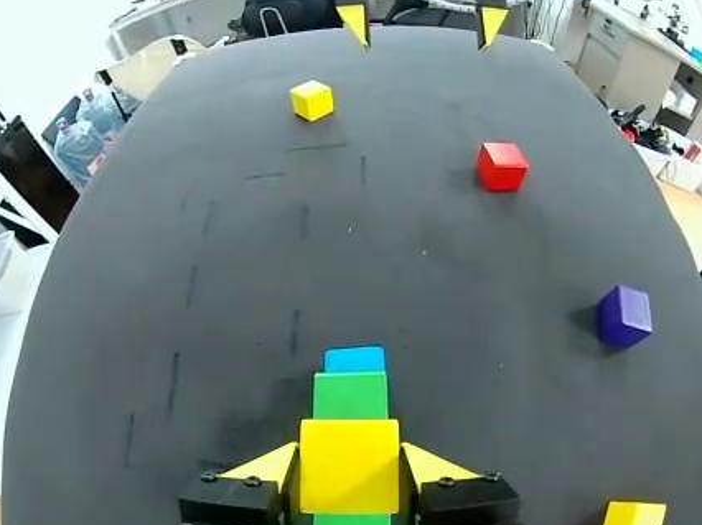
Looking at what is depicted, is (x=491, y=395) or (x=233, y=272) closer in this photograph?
(x=491, y=395)

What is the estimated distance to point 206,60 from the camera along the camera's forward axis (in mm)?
508

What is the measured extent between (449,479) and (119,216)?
0.36 meters

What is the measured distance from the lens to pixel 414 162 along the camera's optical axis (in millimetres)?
294

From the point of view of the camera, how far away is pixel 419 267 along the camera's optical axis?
0.23m

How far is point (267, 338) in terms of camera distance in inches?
8.39

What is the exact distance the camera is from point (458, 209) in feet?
0.85

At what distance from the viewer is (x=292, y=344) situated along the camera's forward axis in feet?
0.69

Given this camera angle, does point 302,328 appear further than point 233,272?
No

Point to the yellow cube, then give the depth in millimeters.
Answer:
(350, 459), 90 millimeters

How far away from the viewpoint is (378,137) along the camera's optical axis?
1.037 ft

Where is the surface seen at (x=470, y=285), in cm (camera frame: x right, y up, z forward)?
(8.0, -1.4, 22.4)

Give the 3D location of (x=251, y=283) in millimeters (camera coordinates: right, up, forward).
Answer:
(-70, -14, 237)

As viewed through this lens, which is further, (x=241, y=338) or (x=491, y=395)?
(x=241, y=338)

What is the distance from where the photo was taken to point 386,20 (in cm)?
156.6

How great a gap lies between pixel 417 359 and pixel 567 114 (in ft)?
1.22

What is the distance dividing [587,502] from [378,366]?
163mm

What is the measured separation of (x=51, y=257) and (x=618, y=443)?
54.2 centimetres
